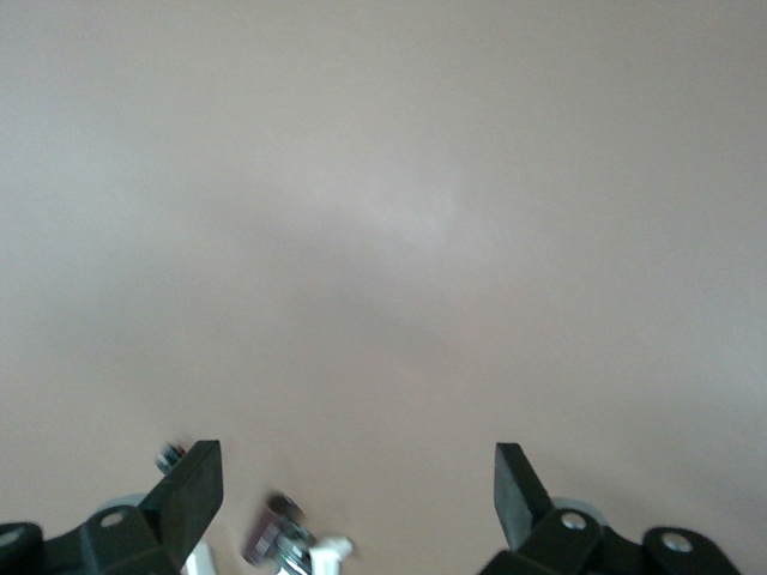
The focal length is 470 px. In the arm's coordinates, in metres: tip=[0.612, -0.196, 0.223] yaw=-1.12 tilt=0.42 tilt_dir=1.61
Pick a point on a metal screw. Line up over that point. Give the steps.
Metal screw: at (672, 539)
Going straight down, the gripper lands at: (483, 386)
Gap right in the picture ≈ 0.091 m
Gap up in the picture ≈ 0.005 m (as if seen from straight overhead; perspective puts the point's pixel below the landing spot)
Picture right, in the arm's axes = (cos(yaw), sin(yaw)) = (cos(-1.12), sin(-1.12)) = (0.436, -0.900)
Picture up, in the arm's axes = (-sin(yaw), cos(yaw)) = (0.900, 0.436)
Move = gap right × picture right + gap up × picture up = 0.091 × (0.436, -0.900) + 0.005 × (0.900, 0.436) = (0.044, -0.080) m
Goal = tip + move = (0.612, -0.196) + (0.044, -0.080) = (0.656, -0.276) m
Distance to move = √(0.044² + (-0.080)²) = 0.091 m
Lined up to begin with (within 0.02 m)? 0.091 ≥ 0.02, so no
